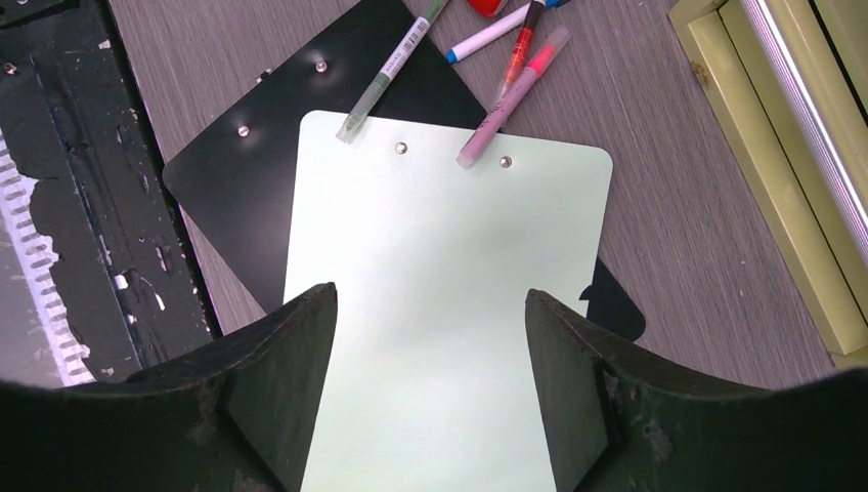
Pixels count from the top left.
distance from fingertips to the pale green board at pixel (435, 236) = 7 inches
